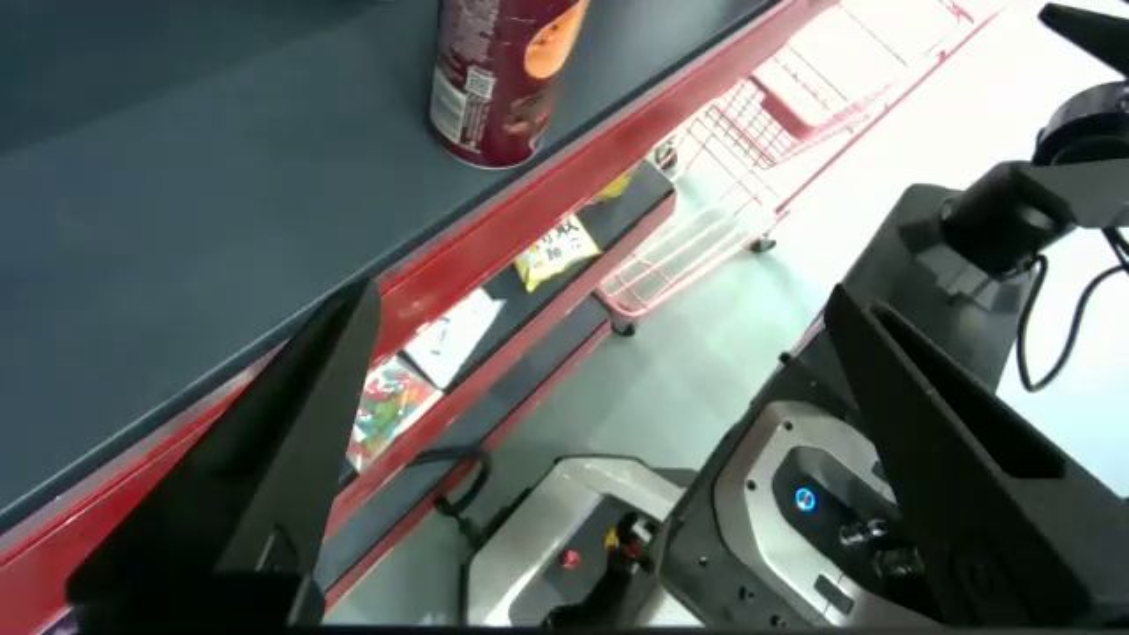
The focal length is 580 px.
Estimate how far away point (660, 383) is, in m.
1.388
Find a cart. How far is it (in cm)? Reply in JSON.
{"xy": [741, 194], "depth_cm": 157.5}
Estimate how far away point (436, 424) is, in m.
0.690
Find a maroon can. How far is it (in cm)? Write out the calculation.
Location: (503, 80)
Endpoints: (432, 72), (555, 86)
Apparent span = sqrt((555 - 432)^2 + (86 - 72)^2) = 124 px
True span: about 5.9 cm
Depth = focal length * true span / apparent span = 580 * 5.9 / 124 = 27.6 cm
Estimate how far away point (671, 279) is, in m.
1.440
